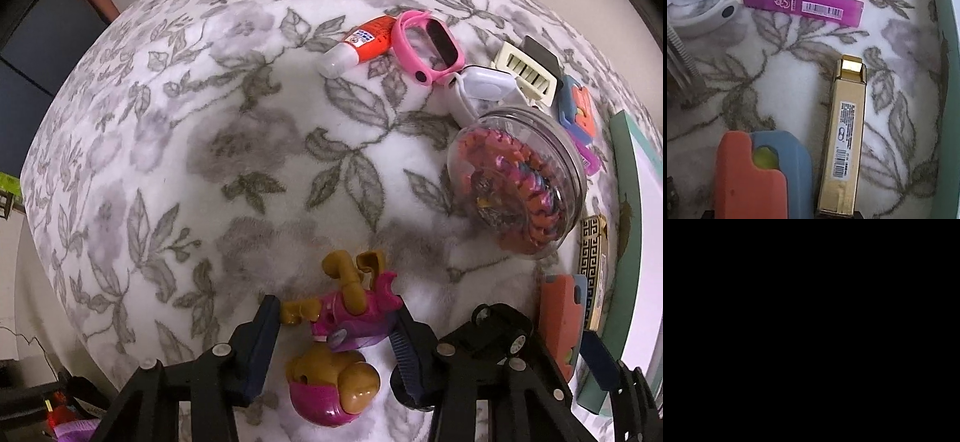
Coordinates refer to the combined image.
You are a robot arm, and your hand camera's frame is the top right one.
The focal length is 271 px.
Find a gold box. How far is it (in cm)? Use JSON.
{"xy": [842, 139], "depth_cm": 11.7}
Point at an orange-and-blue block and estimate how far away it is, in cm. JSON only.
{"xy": [761, 213], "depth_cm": 10.6}
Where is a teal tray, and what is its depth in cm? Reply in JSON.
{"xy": [948, 84], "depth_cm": 12.9}
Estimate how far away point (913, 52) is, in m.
0.154
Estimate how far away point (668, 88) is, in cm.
11.0
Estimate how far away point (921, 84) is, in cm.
14.6
